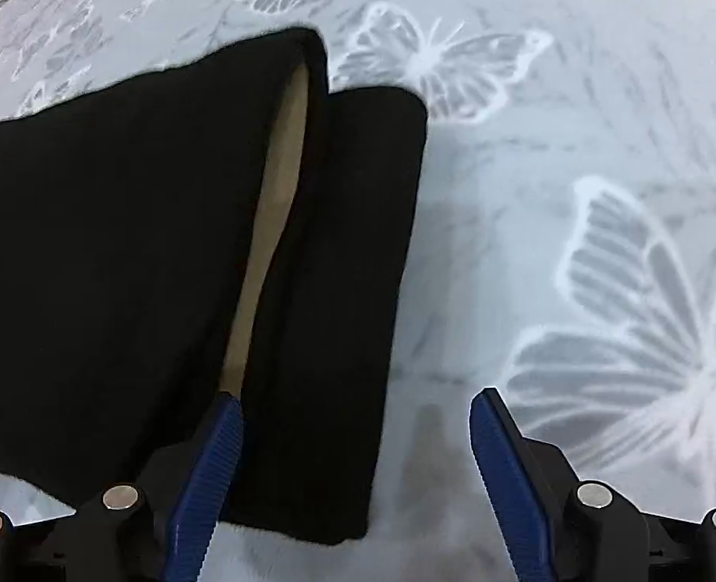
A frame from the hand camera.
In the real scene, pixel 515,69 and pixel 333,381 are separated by 17cm, point to point.
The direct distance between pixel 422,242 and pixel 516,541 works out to 12cm.
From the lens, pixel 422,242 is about 18cm away.
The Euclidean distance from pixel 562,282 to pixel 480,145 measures 7cm.
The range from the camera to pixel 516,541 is 8cm.
